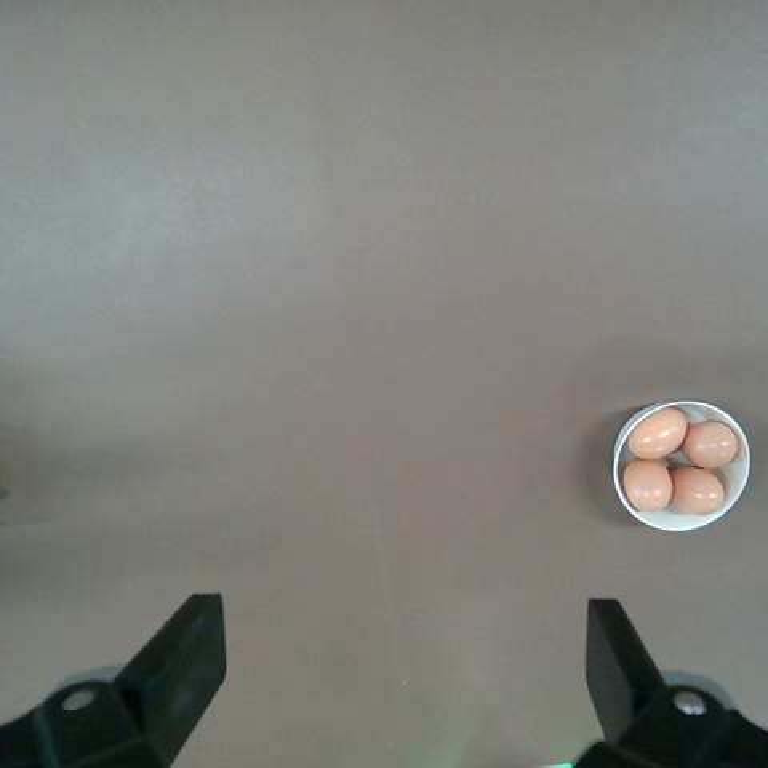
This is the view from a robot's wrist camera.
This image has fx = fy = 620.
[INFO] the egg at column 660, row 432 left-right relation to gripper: Right.
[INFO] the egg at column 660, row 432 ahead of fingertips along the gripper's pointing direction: 0.364 m.
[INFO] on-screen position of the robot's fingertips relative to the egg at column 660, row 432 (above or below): Below.
